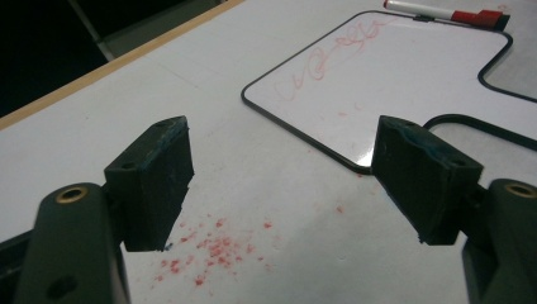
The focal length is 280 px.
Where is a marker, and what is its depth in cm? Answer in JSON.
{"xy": [489, 19], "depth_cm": 25.2}
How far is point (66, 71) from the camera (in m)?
1.417
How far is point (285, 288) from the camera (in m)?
0.145
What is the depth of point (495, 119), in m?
0.185
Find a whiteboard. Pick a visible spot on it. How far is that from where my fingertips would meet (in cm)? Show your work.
Where the fingertips would meet: pixel (280, 140), depth ≈ 10.8 cm
Whiteboard: pixel (394, 66), depth ≈ 24.8 cm
Ahead = object depth − fingertip depth = 24.8 − 10.8 = 14.0 cm
Right of the fingertips ≈ 10.9 cm
Down from the fingertips ≈ -7.3 cm
Straight-line distance = √(ahead² + right² + down²) = √(14.0² + 10.9² + (-7.3)²) = 19.2 cm
